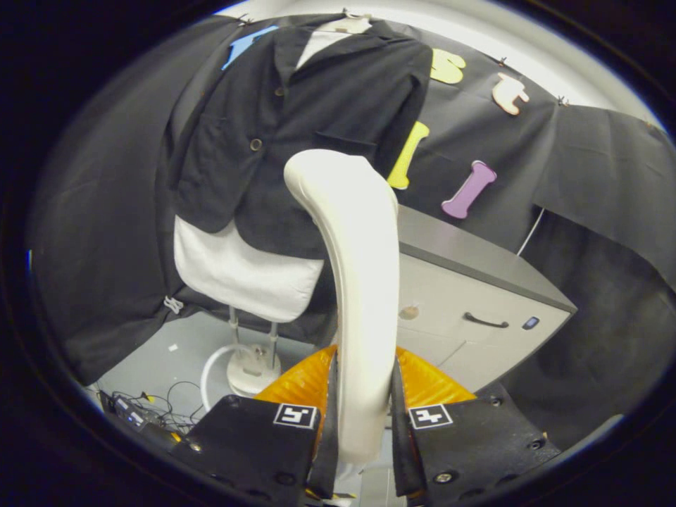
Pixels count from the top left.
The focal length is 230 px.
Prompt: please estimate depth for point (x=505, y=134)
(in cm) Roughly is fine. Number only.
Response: 64

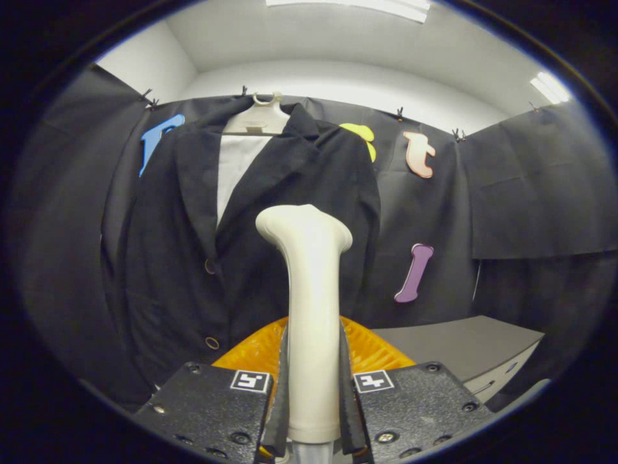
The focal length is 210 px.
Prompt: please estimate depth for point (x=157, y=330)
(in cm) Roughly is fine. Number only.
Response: 21

